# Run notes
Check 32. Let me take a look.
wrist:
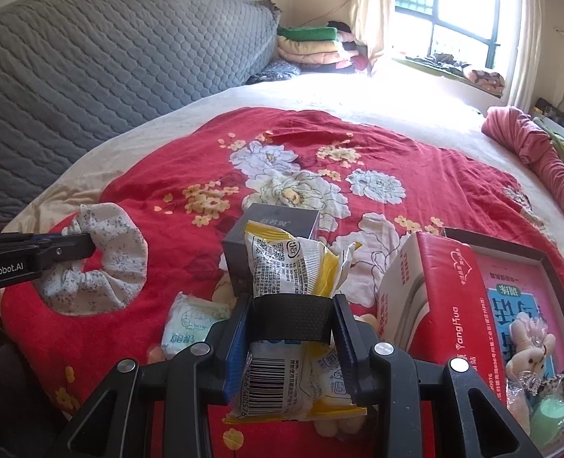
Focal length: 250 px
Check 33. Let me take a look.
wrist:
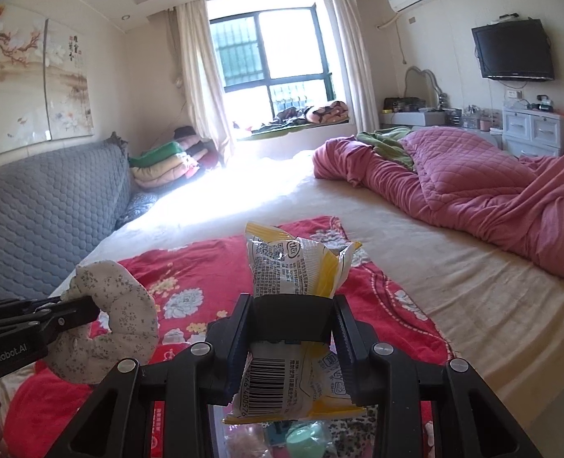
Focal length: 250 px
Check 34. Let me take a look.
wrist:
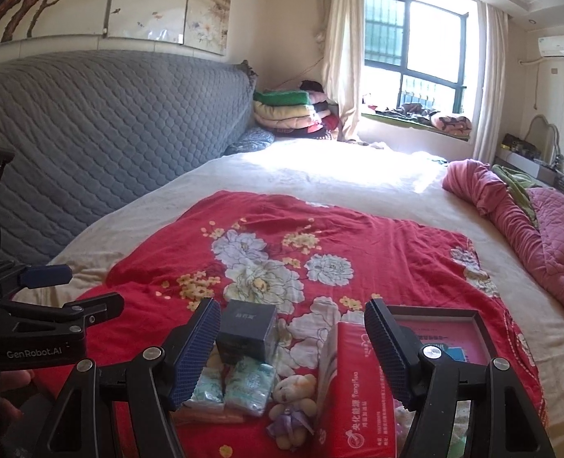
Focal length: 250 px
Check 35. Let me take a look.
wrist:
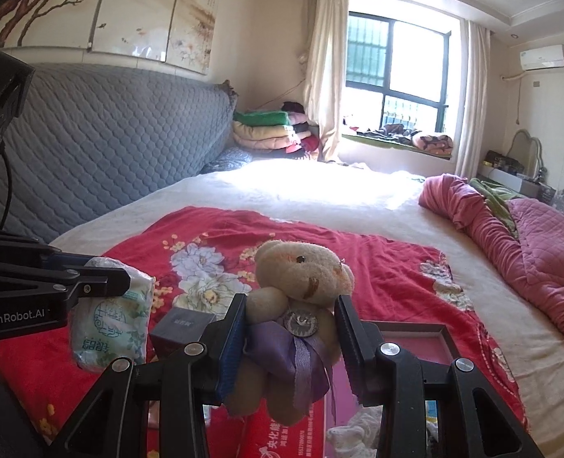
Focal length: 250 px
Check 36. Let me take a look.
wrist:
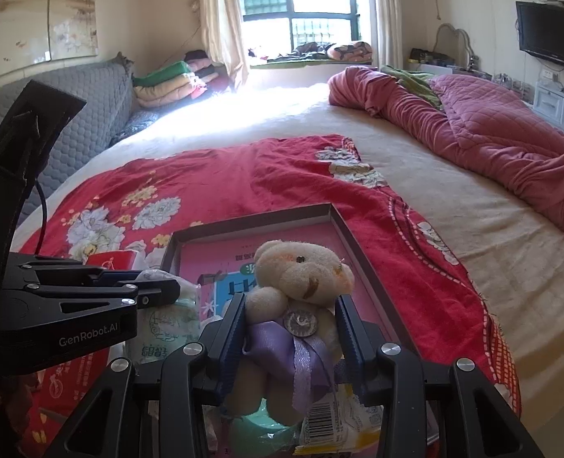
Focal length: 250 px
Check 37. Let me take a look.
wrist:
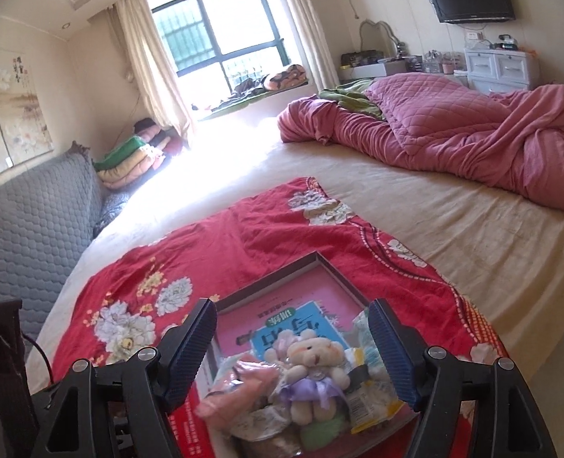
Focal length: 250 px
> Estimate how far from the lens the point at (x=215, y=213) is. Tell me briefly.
Looks like 31.1 inches.
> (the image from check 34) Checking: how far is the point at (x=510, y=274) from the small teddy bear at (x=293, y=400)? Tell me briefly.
Around 27.2 inches, point to point.
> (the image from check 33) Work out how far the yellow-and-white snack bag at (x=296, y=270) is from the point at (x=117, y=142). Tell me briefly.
Approximately 87.1 inches.
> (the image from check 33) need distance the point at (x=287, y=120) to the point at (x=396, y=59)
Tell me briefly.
It comes to 69.1 inches.
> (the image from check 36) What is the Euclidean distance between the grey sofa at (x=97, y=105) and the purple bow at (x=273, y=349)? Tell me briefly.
I'd say 65.0 inches.
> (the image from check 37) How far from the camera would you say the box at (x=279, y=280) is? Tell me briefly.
Looks like 16.8 inches.
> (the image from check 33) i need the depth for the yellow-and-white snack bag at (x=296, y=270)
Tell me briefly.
4.6 inches.
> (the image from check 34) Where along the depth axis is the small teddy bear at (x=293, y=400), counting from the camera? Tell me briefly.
Maybe 10.1 inches.
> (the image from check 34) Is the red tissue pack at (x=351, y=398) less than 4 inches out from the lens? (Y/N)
N
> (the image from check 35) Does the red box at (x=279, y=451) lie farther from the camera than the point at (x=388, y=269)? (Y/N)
N
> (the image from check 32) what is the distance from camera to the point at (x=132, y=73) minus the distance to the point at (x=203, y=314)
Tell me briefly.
Roughly 15.4 inches farther from the camera.
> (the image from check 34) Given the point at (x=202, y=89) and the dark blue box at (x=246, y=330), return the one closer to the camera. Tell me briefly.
The dark blue box at (x=246, y=330) is closest.
